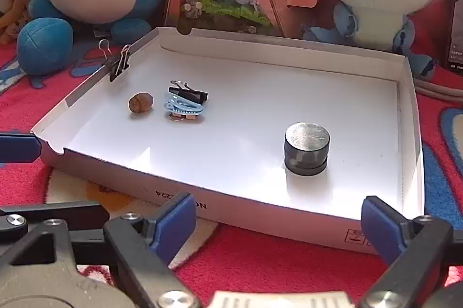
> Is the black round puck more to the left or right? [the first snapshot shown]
Right
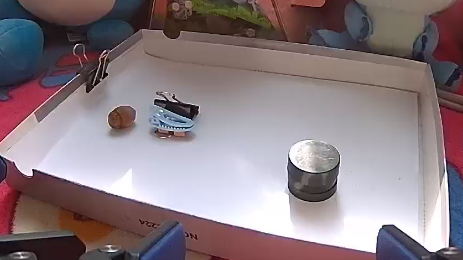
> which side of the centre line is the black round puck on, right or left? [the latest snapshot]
Right
